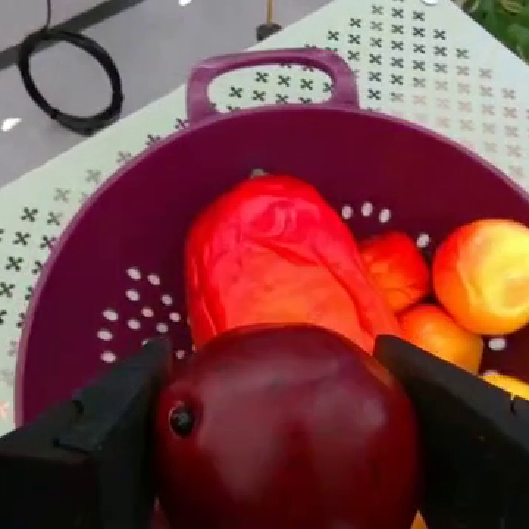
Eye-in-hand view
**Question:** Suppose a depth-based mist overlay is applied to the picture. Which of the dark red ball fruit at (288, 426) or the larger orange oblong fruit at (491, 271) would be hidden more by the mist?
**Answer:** the larger orange oblong fruit

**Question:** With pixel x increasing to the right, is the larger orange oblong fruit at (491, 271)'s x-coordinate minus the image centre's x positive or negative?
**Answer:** positive

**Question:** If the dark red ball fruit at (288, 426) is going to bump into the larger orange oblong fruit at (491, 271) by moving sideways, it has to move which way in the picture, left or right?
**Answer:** right

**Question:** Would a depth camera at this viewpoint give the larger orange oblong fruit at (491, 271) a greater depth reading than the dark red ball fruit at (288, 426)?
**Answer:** yes

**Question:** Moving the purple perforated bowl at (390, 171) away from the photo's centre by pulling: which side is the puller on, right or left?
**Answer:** right

